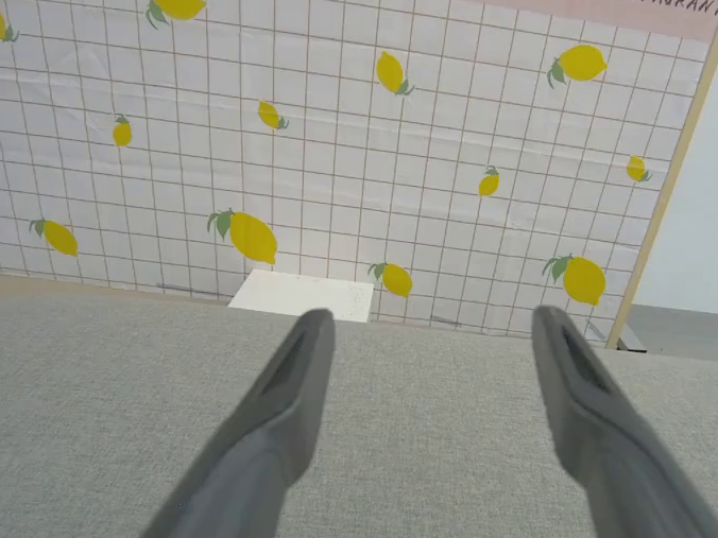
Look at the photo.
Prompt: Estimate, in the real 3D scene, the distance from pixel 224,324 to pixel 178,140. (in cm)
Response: Approximately 55.2 cm.

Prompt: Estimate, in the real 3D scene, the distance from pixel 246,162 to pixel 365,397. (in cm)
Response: Approximately 62.8 cm.

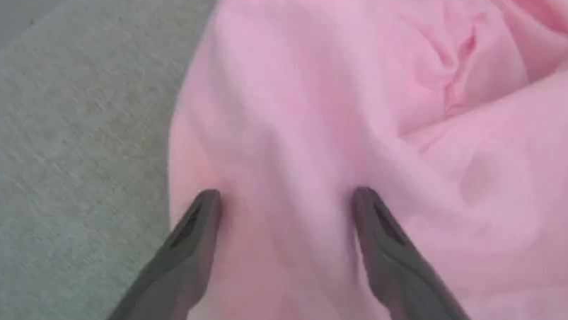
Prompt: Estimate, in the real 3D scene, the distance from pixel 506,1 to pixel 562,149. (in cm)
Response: Approximately 7.3 cm.

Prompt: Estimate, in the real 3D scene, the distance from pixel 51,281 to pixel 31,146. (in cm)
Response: Approximately 5.4 cm.

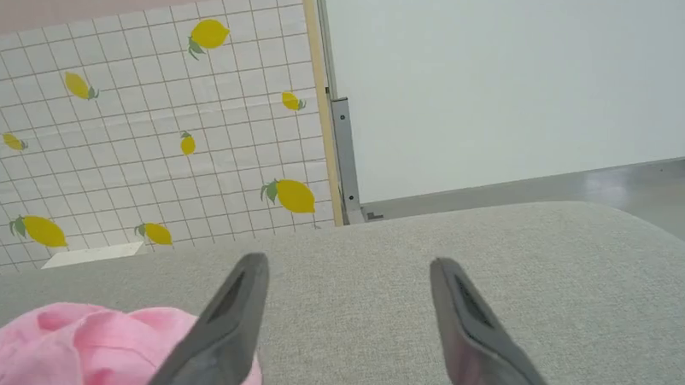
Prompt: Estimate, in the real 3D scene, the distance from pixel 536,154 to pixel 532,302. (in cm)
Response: Approximately 94.4 cm.

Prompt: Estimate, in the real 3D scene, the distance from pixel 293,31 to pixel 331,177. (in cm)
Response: Approximately 30.7 cm.

